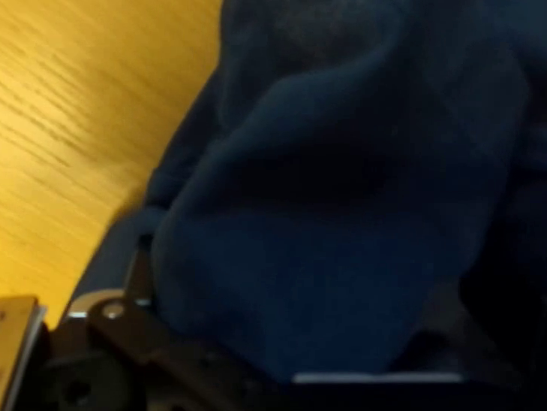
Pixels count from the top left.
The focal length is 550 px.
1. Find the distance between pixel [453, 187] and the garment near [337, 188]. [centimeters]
Best guess: 2.9 cm.
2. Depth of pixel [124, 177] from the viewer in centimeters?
About 16.1 cm.
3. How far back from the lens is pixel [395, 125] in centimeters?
12.7 cm or so.
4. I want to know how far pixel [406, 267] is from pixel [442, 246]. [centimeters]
Roughly 1.1 cm in a straight line.
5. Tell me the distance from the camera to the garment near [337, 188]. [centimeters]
Somewhere near 12.7 cm.
